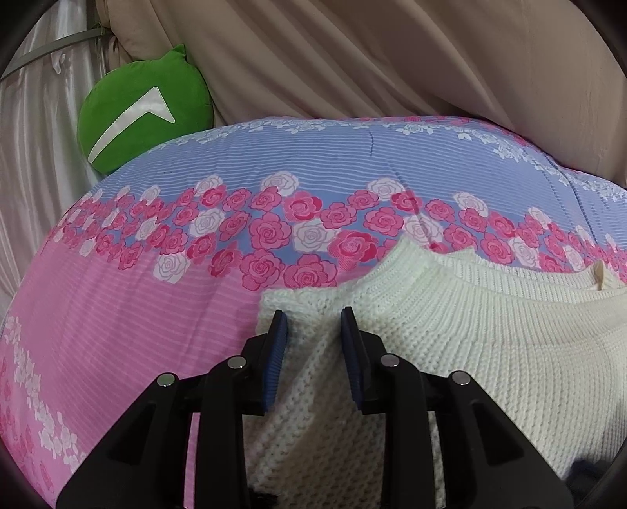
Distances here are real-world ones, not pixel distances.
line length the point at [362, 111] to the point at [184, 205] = 37.4 centimetres
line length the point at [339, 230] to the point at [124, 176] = 41.5 centimetres
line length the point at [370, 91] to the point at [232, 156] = 29.3 centimetres
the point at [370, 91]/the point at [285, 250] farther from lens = The point at [370, 91]
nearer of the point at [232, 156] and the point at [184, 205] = The point at [184, 205]
